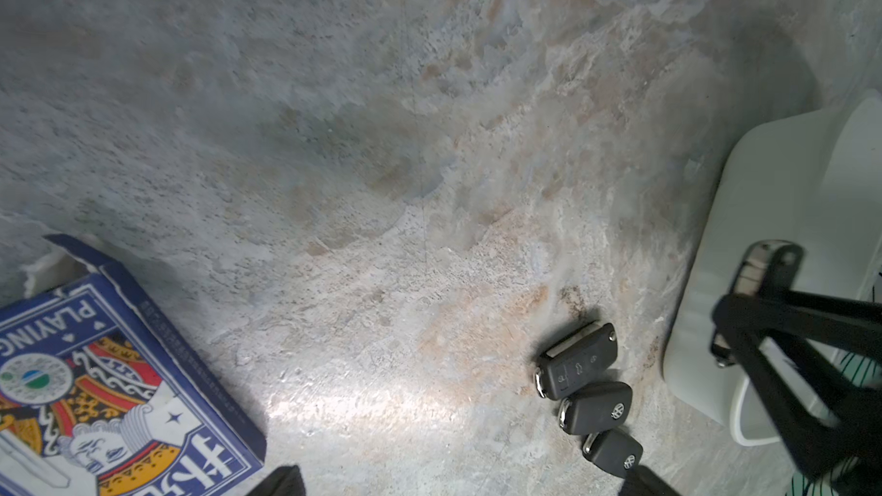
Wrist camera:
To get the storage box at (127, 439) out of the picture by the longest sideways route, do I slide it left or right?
right
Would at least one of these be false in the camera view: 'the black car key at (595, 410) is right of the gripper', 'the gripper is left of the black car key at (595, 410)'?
no
